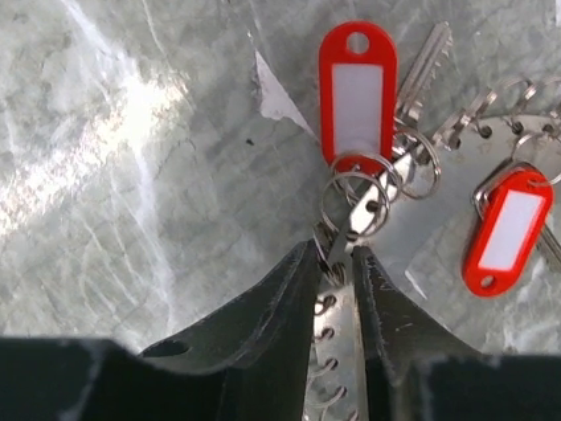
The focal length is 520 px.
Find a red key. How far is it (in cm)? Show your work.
Position in the image: (356, 74)
Opposite edges: (358, 21), (358, 166)
Size in pixels = 166 − 21 = 145 px
True size ≈ 4.3 cm
Depth = focal length × true size / size in pixels = 520 × 4.3 / 145 = 15.4 cm
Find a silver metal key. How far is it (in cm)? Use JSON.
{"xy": [559, 262], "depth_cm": 19.3}
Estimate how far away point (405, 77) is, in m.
0.16
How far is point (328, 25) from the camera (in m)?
0.15
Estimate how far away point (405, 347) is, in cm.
7.7
